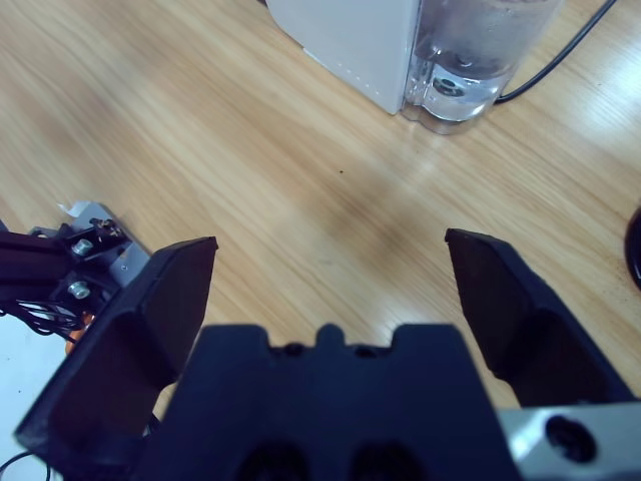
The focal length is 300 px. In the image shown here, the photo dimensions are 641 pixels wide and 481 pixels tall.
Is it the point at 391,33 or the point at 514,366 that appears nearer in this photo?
the point at 514,366

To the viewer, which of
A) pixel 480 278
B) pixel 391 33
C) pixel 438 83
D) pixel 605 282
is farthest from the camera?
pixel 605 282

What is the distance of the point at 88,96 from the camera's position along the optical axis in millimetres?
348

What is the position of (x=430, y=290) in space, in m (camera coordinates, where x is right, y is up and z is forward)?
(0.093, -0.033, 0.272)

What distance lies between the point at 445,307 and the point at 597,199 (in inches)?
6.60

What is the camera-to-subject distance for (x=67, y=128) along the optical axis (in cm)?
34.7

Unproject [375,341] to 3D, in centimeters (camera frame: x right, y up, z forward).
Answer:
(4.2, -8.0, 27.3)

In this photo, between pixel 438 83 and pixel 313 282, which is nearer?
pixel 438 83

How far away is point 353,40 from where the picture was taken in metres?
0.244

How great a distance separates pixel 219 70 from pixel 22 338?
0.376m

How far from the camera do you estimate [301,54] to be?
31.7cm

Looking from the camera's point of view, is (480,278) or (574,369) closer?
(574,369)

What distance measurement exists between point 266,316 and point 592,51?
16.10 inches

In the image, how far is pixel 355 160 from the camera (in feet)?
0.972

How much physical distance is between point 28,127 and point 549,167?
0.589m

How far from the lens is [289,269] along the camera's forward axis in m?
0.291

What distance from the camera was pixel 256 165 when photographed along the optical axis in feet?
1.015

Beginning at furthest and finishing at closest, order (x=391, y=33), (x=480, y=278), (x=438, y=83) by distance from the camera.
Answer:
1. (x=438, y=83)
2. (x=391, y=33)
3. (x=480, y=278)

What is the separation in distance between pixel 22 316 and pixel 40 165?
200mm

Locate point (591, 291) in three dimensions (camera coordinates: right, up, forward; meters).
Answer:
(0.228, -0.032, 0.255)

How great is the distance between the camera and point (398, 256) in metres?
0.280

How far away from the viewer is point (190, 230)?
0.310 m

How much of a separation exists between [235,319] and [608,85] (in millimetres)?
423
